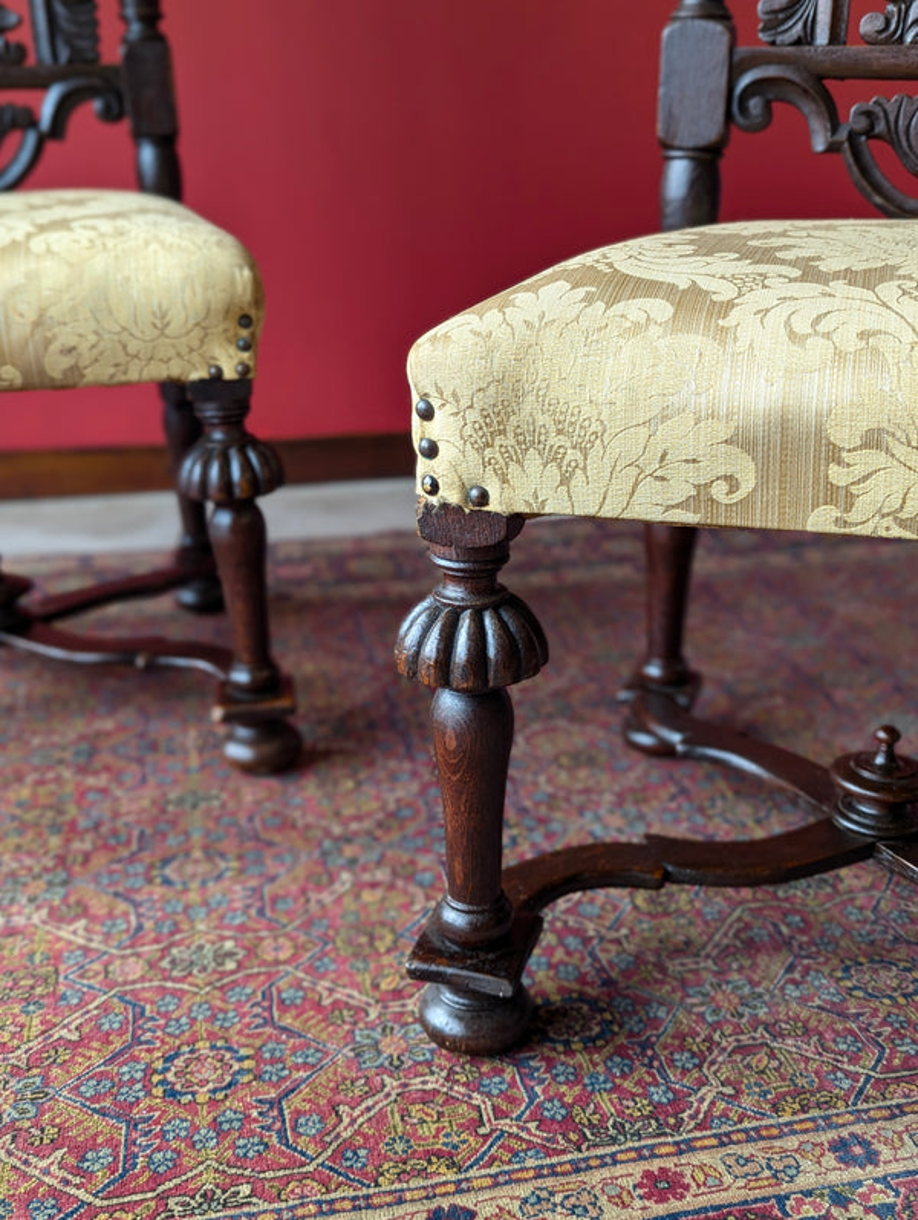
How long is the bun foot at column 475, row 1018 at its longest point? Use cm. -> 8 centimeters.
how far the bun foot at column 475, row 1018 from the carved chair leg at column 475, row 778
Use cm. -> 18 centimeters.
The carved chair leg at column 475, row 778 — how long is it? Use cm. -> 36 centimeters.
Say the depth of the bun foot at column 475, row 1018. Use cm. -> 140 centimeters.
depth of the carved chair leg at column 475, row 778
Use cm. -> 135 centimeters.
